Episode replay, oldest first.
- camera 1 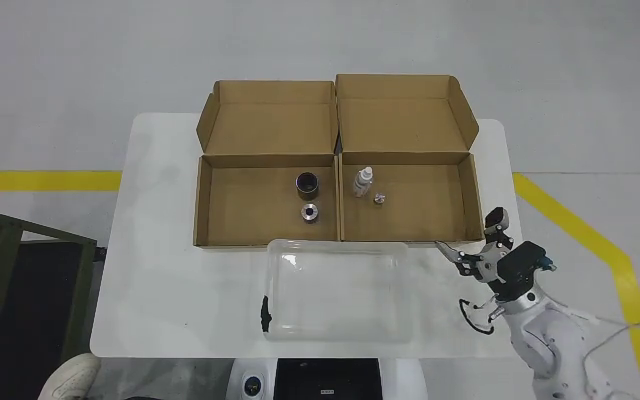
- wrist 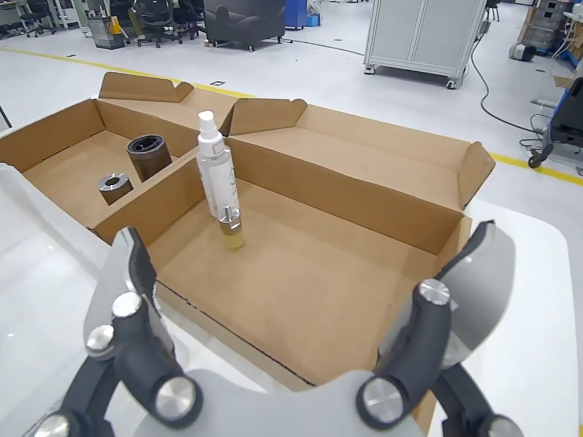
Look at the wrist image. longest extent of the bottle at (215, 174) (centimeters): 11.6
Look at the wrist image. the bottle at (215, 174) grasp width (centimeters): 3.7
